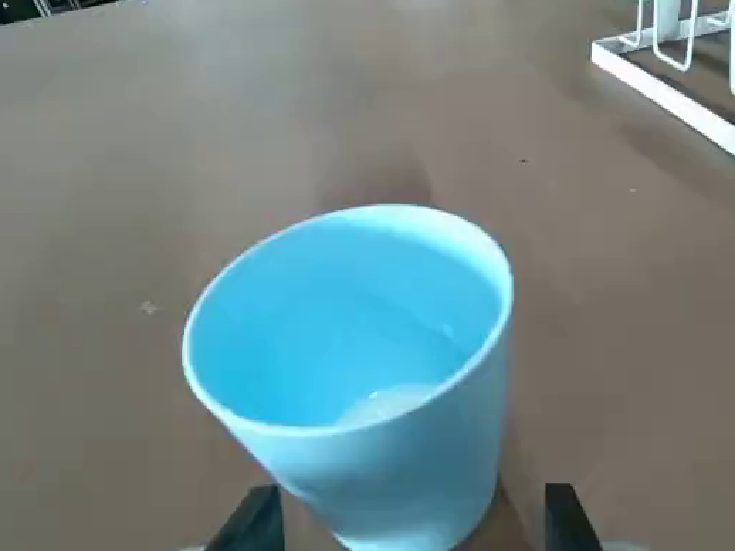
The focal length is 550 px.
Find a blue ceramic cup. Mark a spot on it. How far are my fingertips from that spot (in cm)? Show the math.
Where the fingertips would meet: at (417, 496), depth ~ 15.6 cm
Blue ceramic cup: at (346, 347), depth ~ 17.7 cm
Forward = object depth - fingertip depth = 17.7 - 15.6 = 2.1 cm
Right of the fingertips ~ -2.4 cm
Down from the fingertips ~ -4.1 cm
Distance = sqrt(forward**2 + right**2 + down**2) = sqrt(2.1**2 + (-2.4)**2 + (-4.1)**2) = 5.2 cm
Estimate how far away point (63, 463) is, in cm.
20.6
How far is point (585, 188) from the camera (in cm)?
30.2
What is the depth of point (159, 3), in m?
0.860
